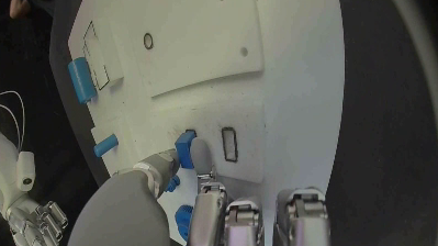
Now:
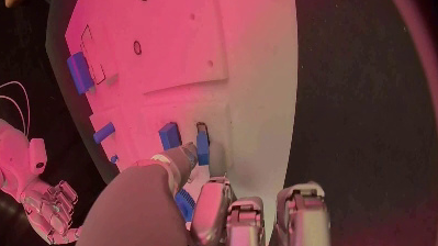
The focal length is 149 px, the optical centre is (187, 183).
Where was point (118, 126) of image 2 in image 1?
[121, 139]
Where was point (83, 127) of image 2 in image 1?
[85, 142]
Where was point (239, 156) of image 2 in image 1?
[273, 168]
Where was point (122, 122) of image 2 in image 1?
[126, 133]
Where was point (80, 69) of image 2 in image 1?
[82, 74]
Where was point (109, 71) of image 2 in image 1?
[113, 74]
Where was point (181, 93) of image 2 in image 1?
[202, 93]
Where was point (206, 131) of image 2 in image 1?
[234, 137]
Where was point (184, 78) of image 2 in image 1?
[209, 71]
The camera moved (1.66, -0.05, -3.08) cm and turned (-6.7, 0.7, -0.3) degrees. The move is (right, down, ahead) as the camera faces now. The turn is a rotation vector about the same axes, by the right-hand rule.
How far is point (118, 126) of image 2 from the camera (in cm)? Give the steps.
Same point in image 1: (121, 139)
Lens distortion: too large to triangulate
Depth ≈ 23.8 cm
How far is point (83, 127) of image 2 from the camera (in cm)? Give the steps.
Same point in image 1: (85, 142)
Lens distortion: too large to triangulate
Depth ≈ 40.0 cm
